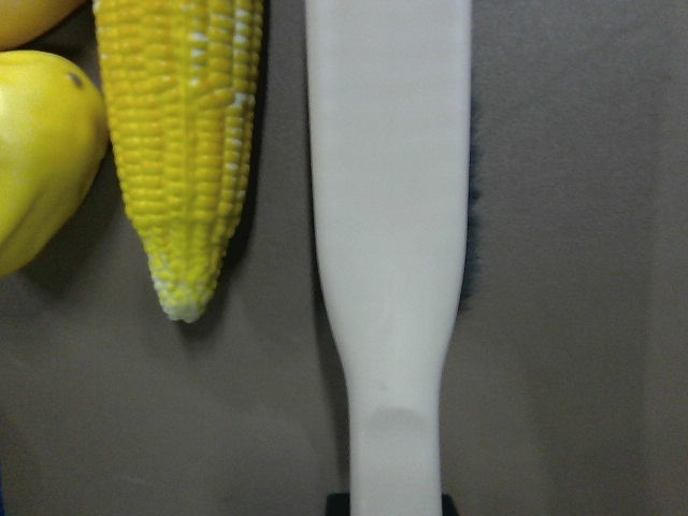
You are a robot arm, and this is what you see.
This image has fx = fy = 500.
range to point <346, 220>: 115 millimetres
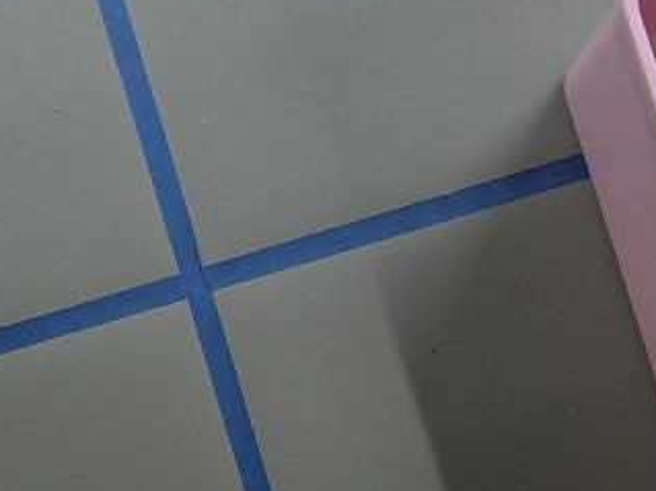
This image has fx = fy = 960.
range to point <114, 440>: 359 millimetres
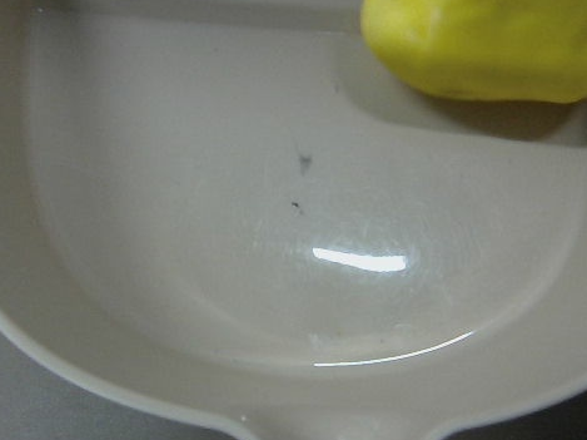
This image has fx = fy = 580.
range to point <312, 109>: 228 millimetres
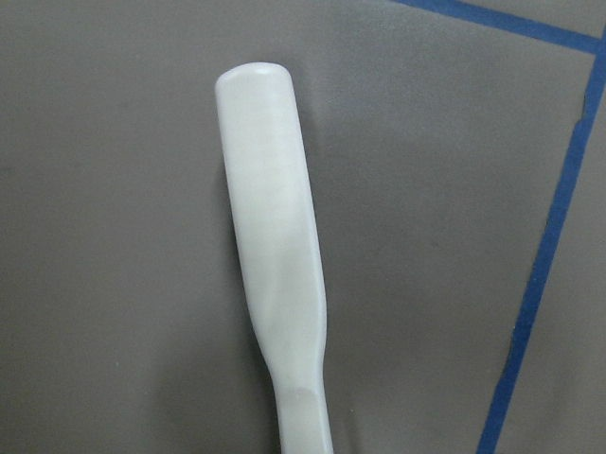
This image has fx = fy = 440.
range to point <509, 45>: 256 millimetres
